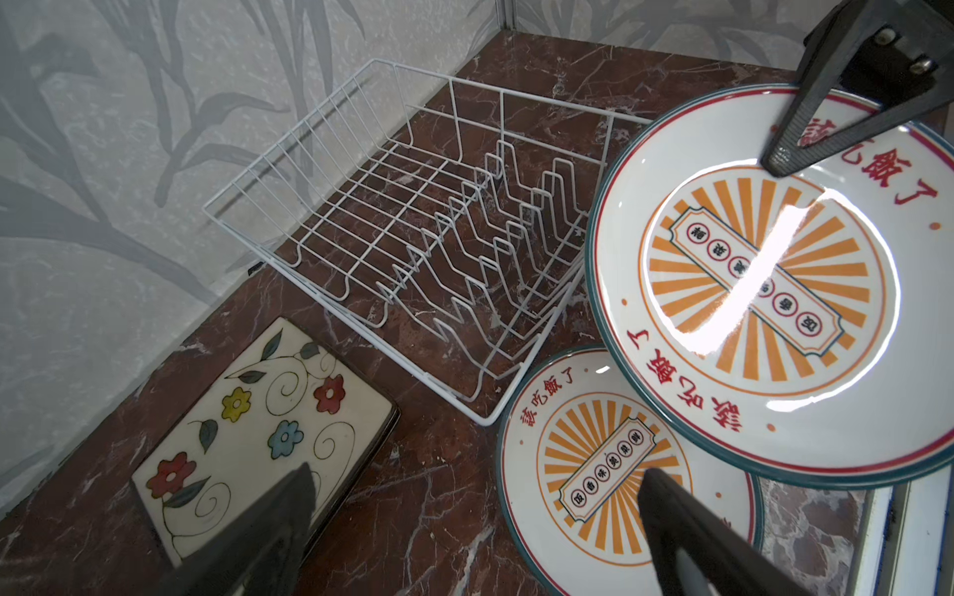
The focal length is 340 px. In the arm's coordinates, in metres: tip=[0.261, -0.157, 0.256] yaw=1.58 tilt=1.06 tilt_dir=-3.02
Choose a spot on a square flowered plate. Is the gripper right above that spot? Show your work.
Square flowered plate: pixel (286, 410)
Where the gripper would land: (528, 516)
Error right in the picture ≈ -0.247 m
Error up in the picture ≈ 0.094 m
Picture right, in the arm's axes = (cos(yaw), sin(yaw)) = (cos(1.58), sin(1.58)) = (-0.009, 1.000)
Picture up, in the arm's axes = (-sin(yaw), cos(yaw)) = (-1.000, -0.009)
Move = error right × picture right + error up × picture up = -0.247 × (-0.009, 1.000) + 0.094 × (-1.000, -0.009) = (-0.092, -0.248) m
Target = tip + move = (0.261, -0.157) + (-0.092, -0.248) = (0.169, -0.405) m
Distance to move = √((-0.092)² + (-0.248)²) = 0.265 m
Lined up (within 0.02 m)? 0.265 ≥ 0.02, so no
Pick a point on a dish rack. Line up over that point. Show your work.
Dish rack: pixel (422, 222)
Where the gripper would land: (528, 516)
Error right in the picture ≈ -0.122 m
Error up in the picture ≈ 0.352 m
Picture right, in the arm's axes = (cos(yaw), sin(yaw)) = (cos(1.58), sin(1.58)) = (-0.009, 1.000)
Picture up, in the arm's axes = (-sin(yaw), cos(yaw)) = (-1.000, -0.009)
Move = error right × picture right + error up × picture up = -0.122 × (-0.009, 1.000) + 0.352 × (-1.000, -0.009) = (-0.351, -0.125) m
Target = tip + move = (0.261, -0.157) + (-0.351, -0.125) = (-0.090, -0.282) m
Distance to move = √((-0.351)² + (-0.125)²) = 0.373 m
Lined up already (within 0.02 m)? 0.373 ≥ 0.02, so no
